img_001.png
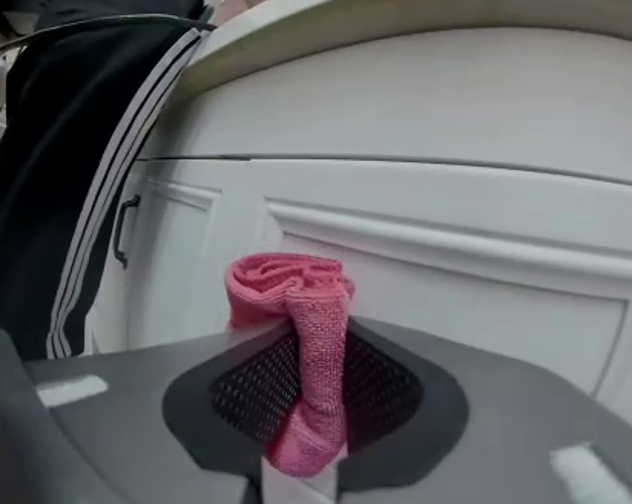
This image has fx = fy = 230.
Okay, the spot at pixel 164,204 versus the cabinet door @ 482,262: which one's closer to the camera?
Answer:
cabinet door @ 482,262
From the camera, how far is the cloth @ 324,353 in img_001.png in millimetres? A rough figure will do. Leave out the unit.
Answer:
103
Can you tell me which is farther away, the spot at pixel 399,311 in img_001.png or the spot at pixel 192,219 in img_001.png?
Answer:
spot at pixel 192,219 in img_001.png
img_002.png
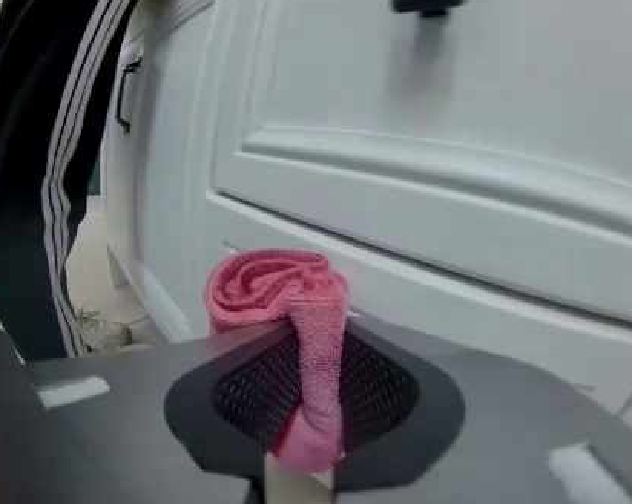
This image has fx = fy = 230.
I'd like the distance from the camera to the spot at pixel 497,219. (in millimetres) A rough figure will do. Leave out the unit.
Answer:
76
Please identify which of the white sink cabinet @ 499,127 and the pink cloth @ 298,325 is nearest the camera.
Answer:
white sink cabinet
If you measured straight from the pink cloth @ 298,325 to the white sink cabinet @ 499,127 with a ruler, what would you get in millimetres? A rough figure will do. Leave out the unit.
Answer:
117
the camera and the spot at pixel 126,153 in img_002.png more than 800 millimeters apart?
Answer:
no
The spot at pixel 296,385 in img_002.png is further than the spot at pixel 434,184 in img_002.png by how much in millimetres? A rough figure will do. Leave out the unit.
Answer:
23
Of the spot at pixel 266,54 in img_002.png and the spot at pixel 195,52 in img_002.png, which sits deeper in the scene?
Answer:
spot at pixel 195,52 in img_002.png
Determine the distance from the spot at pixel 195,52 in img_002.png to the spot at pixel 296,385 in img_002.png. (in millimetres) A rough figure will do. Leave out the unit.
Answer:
273
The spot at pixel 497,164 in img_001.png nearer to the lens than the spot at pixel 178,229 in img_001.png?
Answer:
yes
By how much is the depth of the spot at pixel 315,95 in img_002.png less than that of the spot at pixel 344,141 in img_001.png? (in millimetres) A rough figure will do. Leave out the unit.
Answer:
26
